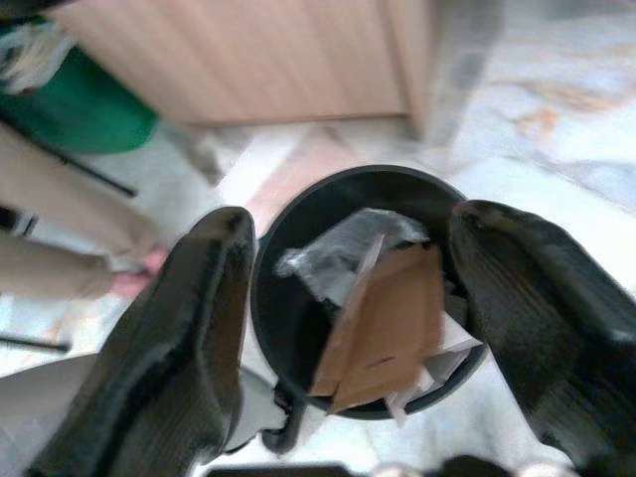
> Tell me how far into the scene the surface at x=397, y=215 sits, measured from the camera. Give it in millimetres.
That's 544 mm.
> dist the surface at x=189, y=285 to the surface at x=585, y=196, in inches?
It's about 30 in.
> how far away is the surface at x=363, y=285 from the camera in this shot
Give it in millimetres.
Depth: 501 mm.
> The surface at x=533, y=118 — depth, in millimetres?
Close to 745 mm.
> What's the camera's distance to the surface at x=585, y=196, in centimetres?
Estimated at 66 cm.
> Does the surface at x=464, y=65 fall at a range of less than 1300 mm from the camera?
yes
